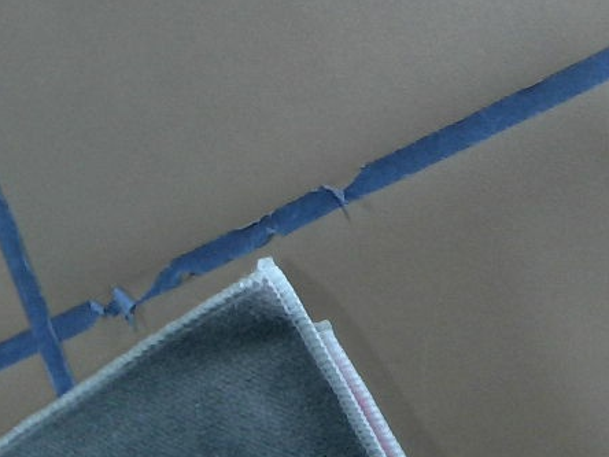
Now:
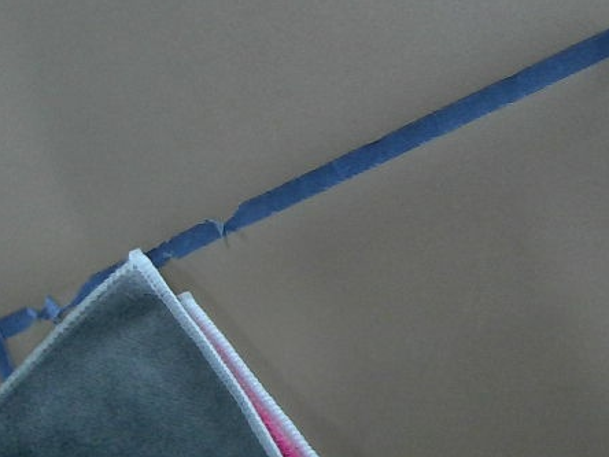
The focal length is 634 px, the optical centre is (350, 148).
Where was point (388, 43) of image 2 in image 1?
out of view
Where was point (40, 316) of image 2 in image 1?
[107, 311]
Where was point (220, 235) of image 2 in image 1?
[337, 204]
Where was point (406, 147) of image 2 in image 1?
[574, 91]
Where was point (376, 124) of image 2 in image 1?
[534, 64]
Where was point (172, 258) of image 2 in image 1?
[276, 235]
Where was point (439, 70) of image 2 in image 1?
out of view
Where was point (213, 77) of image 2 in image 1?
[327, 15]
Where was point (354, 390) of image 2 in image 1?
[513, 391]
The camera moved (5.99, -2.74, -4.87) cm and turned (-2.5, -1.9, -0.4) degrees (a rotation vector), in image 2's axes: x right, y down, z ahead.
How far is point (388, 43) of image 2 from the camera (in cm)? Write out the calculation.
In image 1: out of view, so can't triangulate
Depth by eye: about 26.2 cm
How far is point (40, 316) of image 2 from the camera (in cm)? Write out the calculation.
In image 1: (107, 311)
Lens distortion: small
Corrected for the turn = (107, 311) rotated by (2.5, 1.9, 0.4) degrees = (132, 278)
Parallax in x = 132 - 40 = 92 px
Pixels from centre = 132 - 350 = -218 px
Depth = (focal length * move right - pixels from centre * move ahead) / parallax = (634 * 5.99 - (-218) * (-4.87)) / 92 = (3797.66 - 1061.66) / 92 = 2736 / 92 = 29.7 cm
